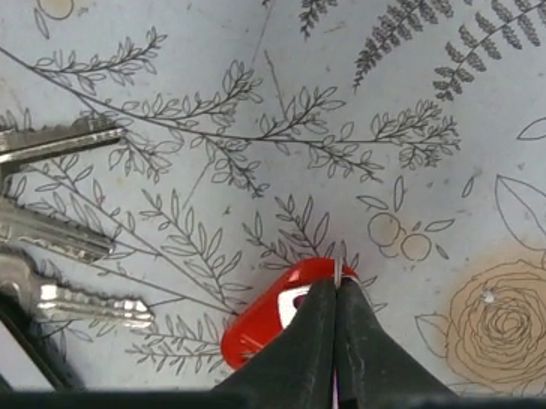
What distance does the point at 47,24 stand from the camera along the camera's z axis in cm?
15.4

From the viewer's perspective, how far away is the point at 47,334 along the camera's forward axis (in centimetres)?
17.5

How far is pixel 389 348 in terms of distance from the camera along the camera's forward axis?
98 millimetres

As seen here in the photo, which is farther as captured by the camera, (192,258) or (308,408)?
(192,258)

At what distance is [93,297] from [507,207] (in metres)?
0.118

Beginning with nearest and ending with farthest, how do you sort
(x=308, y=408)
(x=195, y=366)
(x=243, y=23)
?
(x=308, y=408) → (x=243, y=23) → (x=195, y=366)

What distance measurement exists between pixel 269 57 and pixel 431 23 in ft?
0.137

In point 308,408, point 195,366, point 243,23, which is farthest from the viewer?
point 195,366

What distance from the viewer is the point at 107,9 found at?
152mm

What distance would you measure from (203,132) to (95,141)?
28 mm

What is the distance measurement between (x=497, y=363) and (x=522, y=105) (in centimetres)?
7.5

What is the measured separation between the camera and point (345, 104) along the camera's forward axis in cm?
15.2

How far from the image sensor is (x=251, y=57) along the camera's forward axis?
15.2cm

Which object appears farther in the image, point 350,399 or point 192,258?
point 192,258

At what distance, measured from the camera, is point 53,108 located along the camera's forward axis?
0.522 ft

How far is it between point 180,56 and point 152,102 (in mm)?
14

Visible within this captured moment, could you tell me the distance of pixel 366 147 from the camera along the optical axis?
15.5 centimetres

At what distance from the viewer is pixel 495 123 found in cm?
15.0

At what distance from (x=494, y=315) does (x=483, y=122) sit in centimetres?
5.6

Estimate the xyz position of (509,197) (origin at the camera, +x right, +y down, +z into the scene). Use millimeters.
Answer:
(64, -2, 154)

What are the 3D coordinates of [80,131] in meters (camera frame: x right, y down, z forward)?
(-0.049, -0.019, 0.159)

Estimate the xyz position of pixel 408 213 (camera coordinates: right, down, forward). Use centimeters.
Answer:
(3.7, 0.2, 15.8)

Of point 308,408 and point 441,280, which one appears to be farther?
point 441,280
